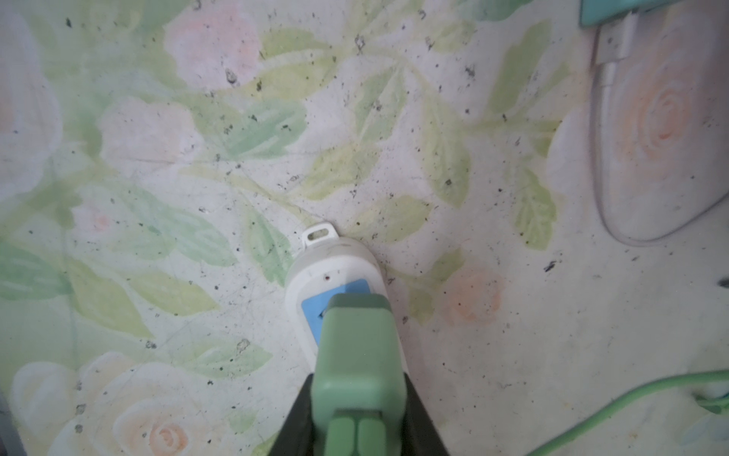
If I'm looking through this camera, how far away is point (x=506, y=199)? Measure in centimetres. It's roughly 15.4 centimetres from the lens.
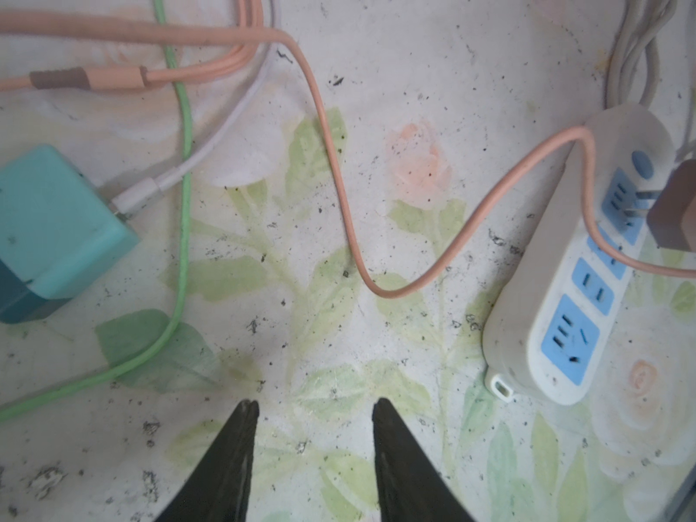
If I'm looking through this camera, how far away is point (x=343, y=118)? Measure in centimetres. It's roughly 15.9 centimetres from the lens.
